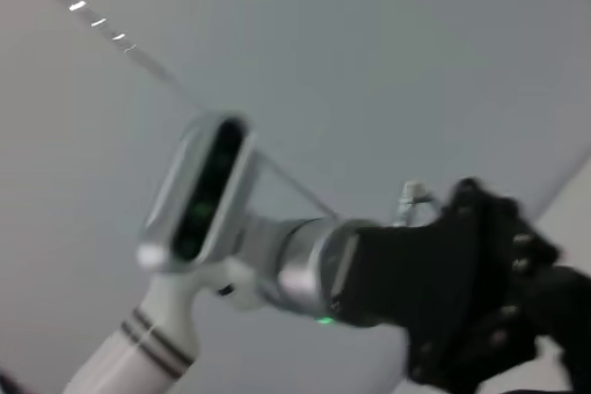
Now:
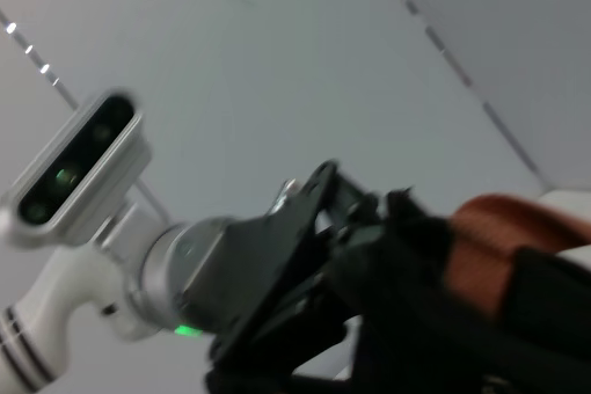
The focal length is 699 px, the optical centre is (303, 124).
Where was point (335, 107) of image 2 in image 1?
[423, 22]
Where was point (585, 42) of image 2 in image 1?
out of view
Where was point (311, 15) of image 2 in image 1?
out of view
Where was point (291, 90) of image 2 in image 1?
[374, 16]
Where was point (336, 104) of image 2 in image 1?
[423, 20]
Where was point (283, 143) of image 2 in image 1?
[376, 71]
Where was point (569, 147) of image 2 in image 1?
out of view
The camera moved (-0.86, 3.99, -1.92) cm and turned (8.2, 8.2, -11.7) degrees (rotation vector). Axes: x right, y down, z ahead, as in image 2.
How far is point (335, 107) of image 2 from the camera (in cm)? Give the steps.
In image 1: (423, 22)
Lens distortion: small
With the camera's turn undone = (423, 22) rotated by (-8.2, -8.2, 11.7) degrees = (329, 139)
Parallax in y = 139 - 107 = 32 px
Pixels from centre = 139 - 124 = 15 px
Depth = (focal length * move down - pixels from centre * move ahead) / parallax = (699 * 3.99 - 15 * (-1.92)) / 32 = (2789.01 - (-28.8)) / 32 = 2817.81 / 32 = 88.1 cm
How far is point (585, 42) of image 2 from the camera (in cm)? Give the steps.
In image 1: out of view, so can't triangulate
Depth ~ 65.3 cm
